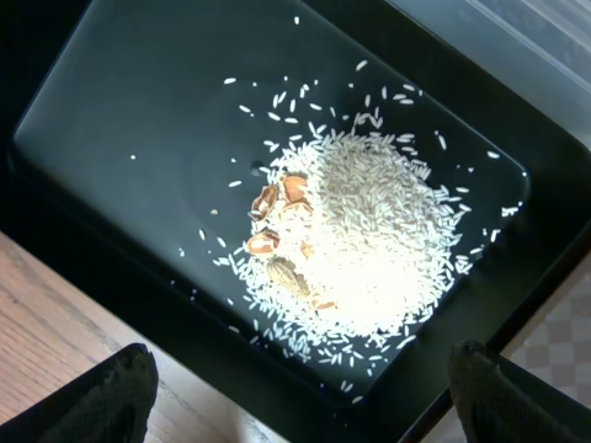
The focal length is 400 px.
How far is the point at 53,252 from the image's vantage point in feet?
0.65

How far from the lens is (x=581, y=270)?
0.21 meters

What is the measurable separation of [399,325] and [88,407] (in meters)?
0.18

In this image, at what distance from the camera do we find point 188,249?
0.22 meters

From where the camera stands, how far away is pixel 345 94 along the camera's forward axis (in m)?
0.21

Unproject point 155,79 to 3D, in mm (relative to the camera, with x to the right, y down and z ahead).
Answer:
(-75, -76, 215)

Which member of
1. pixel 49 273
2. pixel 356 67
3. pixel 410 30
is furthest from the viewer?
pixel 49 273

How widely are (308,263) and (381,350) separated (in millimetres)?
64

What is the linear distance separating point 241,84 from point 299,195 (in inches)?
2.59

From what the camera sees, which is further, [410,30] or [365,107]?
[365,107]

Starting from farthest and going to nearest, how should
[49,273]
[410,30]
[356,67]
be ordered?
[49,273]
[356,67]
[410,30]

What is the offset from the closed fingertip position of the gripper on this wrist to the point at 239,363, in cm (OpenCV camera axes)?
(-3.0, 4.2, 11.9)

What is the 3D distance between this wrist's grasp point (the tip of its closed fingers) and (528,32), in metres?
0.12

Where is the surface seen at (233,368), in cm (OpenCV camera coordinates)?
(-3.2, 7.6, 20.7)

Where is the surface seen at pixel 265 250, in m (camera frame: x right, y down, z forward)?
(-0.016, 0.016, 0.218)

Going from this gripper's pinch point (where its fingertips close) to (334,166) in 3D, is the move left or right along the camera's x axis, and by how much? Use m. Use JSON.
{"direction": "right", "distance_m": 0.020}

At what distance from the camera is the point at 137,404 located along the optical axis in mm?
91

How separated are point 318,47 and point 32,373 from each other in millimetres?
257

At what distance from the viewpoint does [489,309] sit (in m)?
0.19

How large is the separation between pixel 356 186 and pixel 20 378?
238 millimetres

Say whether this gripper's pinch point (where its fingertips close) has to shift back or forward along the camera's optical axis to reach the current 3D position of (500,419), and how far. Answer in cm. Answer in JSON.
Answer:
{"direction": "back", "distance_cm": 2.7}

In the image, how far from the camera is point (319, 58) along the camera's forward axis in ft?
0.67

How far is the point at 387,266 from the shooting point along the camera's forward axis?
0.21 meters

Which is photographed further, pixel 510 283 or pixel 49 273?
pixel 49 273

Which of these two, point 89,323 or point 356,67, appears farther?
point 89,323

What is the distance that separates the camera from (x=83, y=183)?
0.23m

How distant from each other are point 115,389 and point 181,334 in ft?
0.42
